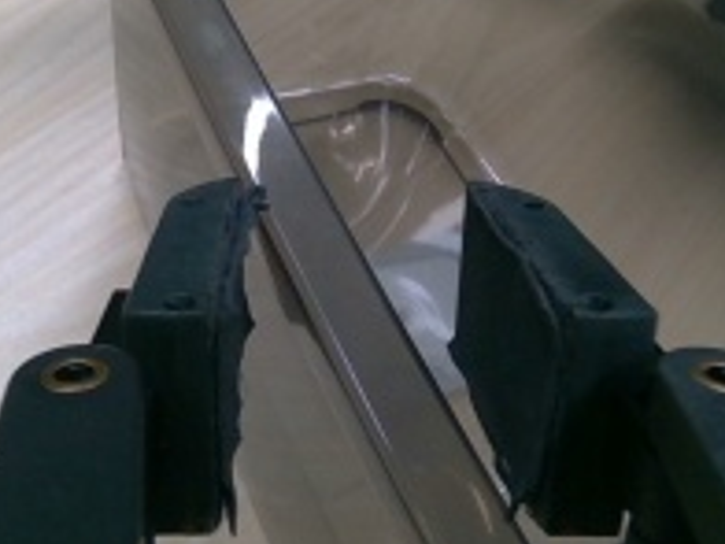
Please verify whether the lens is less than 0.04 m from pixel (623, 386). no
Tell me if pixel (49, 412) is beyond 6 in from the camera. no
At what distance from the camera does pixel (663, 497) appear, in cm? 7.4
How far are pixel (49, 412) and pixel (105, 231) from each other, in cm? 18.8
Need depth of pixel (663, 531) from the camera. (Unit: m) 0.074
